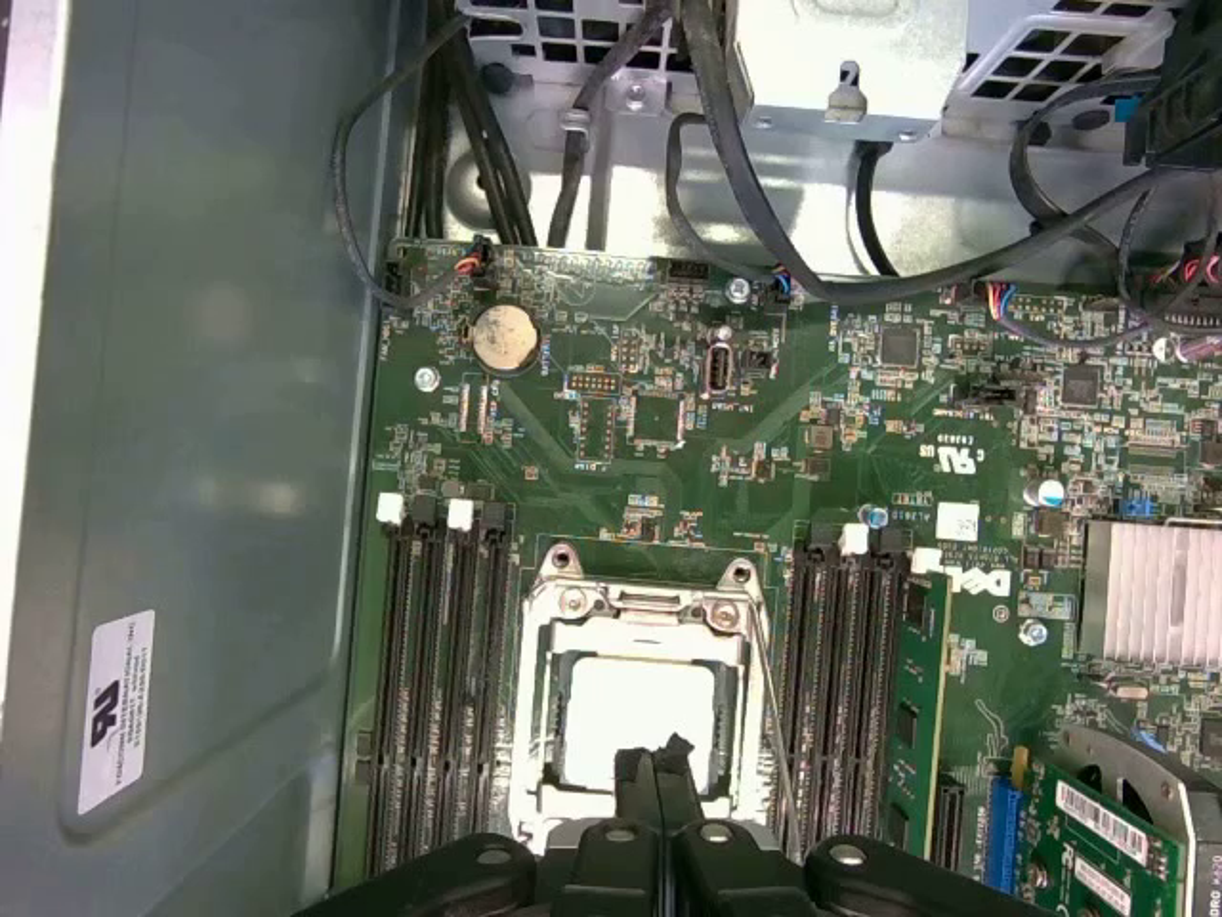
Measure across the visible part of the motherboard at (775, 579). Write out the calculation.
Actual size: about 23.5 cm
Edge pixels: (360, 564), (1129, 593)
Size in pixels = sqrt((1129 - 360)^2 + (593 - 564)^2) = 770 px
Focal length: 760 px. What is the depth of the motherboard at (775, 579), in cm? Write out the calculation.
Depth = focal length * actual size / size in pixels = 760 * 23.5 / 770 = 23.2 cm
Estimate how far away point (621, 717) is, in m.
0.227
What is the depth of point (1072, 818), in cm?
20.0
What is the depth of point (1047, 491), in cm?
22.8
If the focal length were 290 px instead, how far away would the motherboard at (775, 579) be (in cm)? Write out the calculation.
Depth = focal length * actual size / size in pixels = 290 * 23.5 / 770 = 8.9 cm
